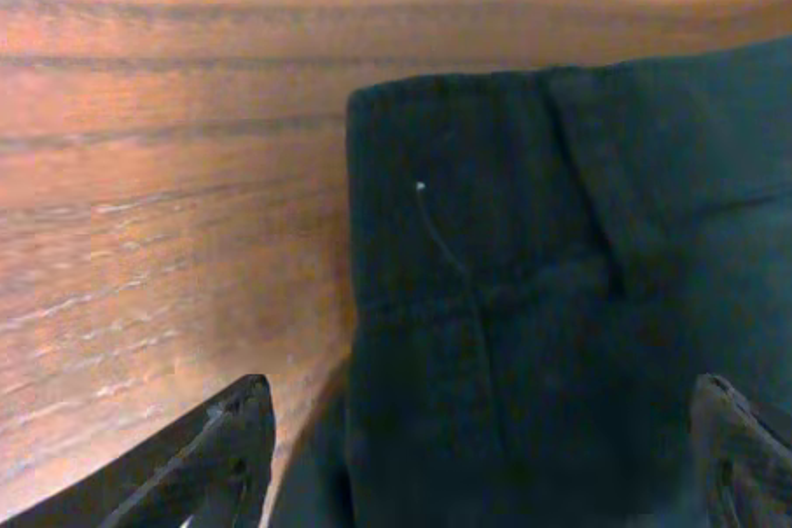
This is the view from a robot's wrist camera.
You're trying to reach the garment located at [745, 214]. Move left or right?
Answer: Right
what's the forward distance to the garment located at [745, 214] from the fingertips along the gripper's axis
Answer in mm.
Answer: Approximately 84 millimeters
